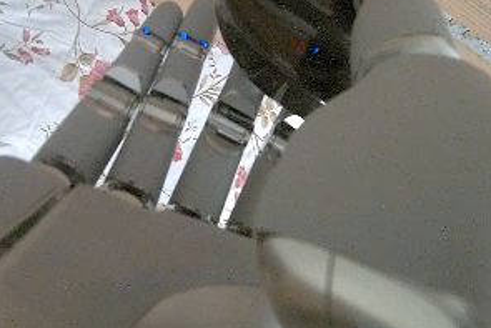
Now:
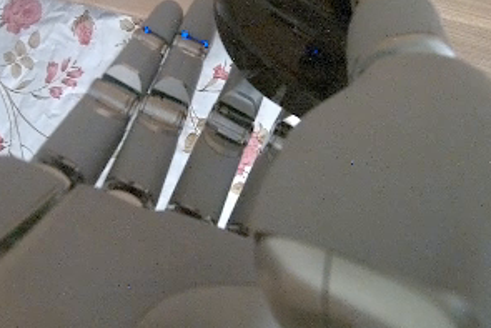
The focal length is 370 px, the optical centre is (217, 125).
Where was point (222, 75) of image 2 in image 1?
[121, 22]
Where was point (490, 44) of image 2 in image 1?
hidden
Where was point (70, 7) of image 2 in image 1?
out of view
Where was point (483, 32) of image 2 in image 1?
hidden
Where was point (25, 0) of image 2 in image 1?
out of view
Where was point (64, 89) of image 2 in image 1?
out of view
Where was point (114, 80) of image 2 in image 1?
on the gripper
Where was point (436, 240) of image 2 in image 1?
on the gripper
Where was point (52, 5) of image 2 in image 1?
out of view
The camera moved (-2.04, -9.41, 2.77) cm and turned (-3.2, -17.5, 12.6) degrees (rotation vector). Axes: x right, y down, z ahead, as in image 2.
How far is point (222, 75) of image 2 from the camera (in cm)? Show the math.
In image 1: (121, 22)
Lens distortion: small, but non-square pixels can throw off triangulation
Estimated depth ≈ 55.8 cm
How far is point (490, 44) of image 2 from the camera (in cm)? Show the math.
In image 1: hidden, so can't triangulate
Estimated depth ≈ 40.6 cm
